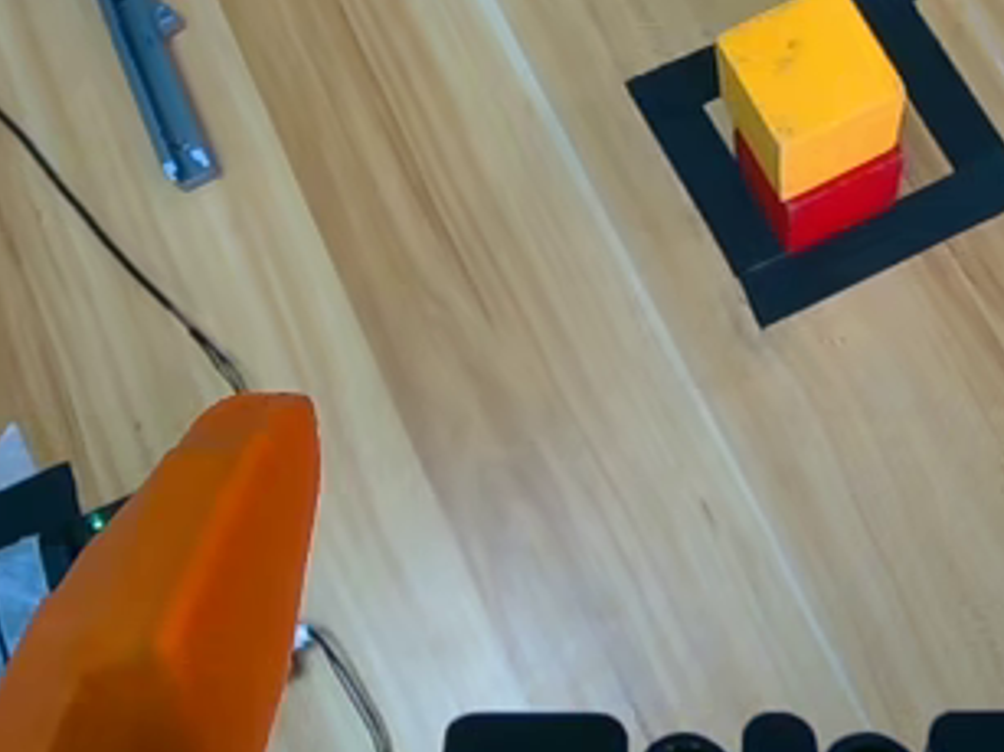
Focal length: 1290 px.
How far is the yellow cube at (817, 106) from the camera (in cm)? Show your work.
True size ≈ 5.2 cm
Opposite edges: (770, 11), (849, 169)
Size in pixels = √((849 − 770)² + (169 − 11)²) = 177 px
Distance = focal length × true size / size in pixels = 1290 × 5.2 / 177 = 37.9 cm
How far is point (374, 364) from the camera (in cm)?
43.0
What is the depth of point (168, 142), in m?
0.445
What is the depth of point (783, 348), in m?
0.419
